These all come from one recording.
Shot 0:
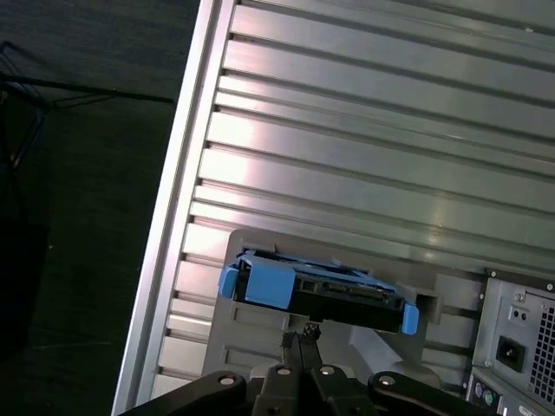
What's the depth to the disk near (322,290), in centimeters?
20.2 centimeters

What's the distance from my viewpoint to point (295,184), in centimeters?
35.7 centimeters

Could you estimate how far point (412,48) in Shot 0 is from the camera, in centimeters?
36.2 centimeters

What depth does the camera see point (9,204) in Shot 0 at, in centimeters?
113.2 centimeters

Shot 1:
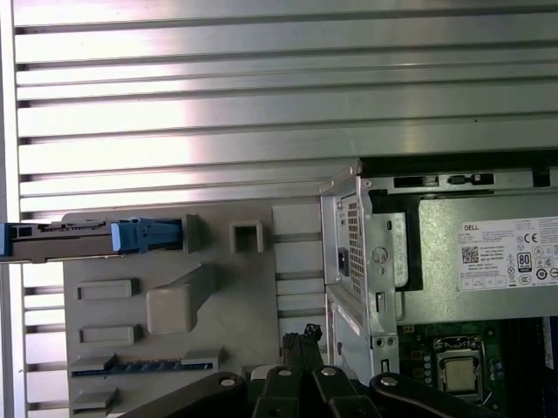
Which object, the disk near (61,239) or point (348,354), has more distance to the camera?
Point (348,354)

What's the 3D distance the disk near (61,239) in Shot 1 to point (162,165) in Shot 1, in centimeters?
17.2 centimeters

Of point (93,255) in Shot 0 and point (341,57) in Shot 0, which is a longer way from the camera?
Point (93,255) in Shot 0

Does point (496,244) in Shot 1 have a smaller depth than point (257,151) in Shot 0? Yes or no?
Yes

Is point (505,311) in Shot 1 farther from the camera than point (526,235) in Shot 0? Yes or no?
No

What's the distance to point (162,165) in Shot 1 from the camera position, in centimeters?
36.6 centimeters

